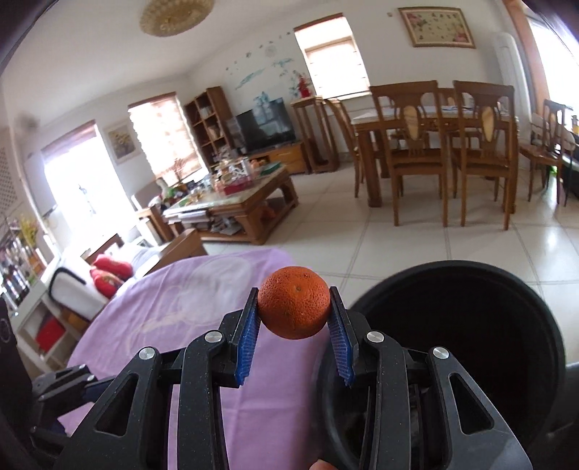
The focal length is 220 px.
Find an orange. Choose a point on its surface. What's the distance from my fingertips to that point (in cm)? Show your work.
Where the fingertips would meet: pixel (292, 304), depth ≈ 12.9 cm
Orange: pixel (294, 296), depth ≈ 10.3 cm
Ahead = object depth - fingertip depth = 10.3 - 12.9 = -2.6 cm
Right of the fingertips ≈ 0.1 cm
Down from the fingertips ≈ -1.1 cm
Distance = √(ahead² + right² + down²) = √((-2.6)² + 0.1² + (-1.1)²) = 2.8 cm
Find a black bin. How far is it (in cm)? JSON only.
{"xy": [477, 310], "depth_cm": 21.0}
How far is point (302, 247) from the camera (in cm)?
175.7
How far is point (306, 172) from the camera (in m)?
3.278
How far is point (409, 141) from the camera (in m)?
1.220
